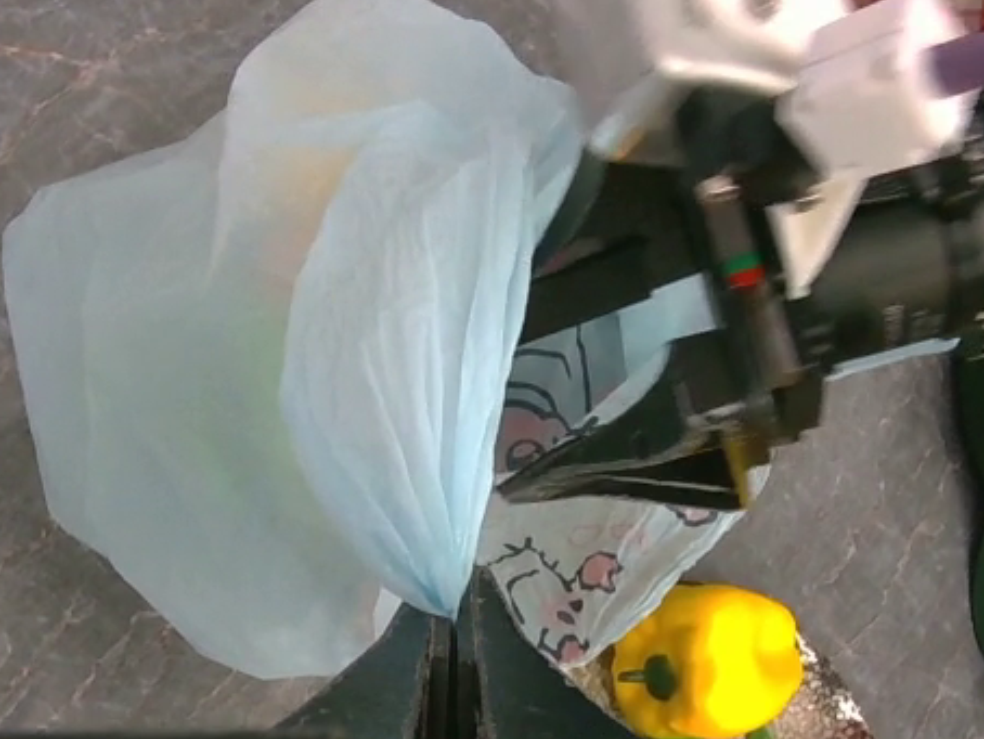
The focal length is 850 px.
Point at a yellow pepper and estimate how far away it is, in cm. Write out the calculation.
Position in the image: (705, 670)
Opposite edges: (612, 667), (800, 658)
Apparent size = √((800 − 612)² + (667 − 658)²) = 188 px
Real size ≈ 8.7 cm
Depth = focal length × real size ÷ apparent size = 850 × 8.7 ÷ 188 = 39.3 cm
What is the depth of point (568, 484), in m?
0.27
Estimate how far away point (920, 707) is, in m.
0.52
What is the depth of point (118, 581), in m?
0.35
